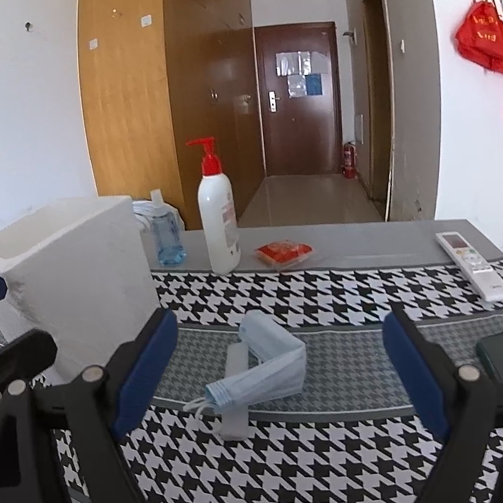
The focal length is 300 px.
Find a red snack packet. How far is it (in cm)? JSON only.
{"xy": [280, 254], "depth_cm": 44.4}
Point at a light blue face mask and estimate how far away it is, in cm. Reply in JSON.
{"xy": [277, 377], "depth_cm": 22.0}
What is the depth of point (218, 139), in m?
2.068
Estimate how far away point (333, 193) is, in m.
3.131
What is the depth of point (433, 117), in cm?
118.9
